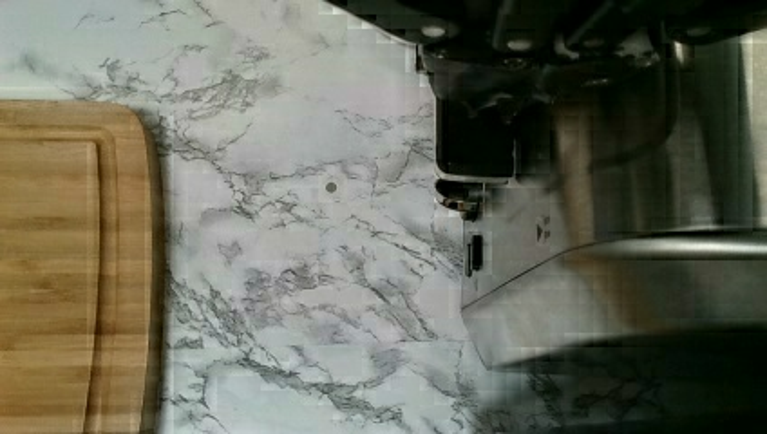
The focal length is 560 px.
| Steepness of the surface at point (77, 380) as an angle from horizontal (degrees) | 1 |
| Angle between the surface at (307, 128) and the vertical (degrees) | 90 |
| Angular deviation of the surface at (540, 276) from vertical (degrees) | 6 |
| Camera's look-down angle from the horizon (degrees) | 73 |
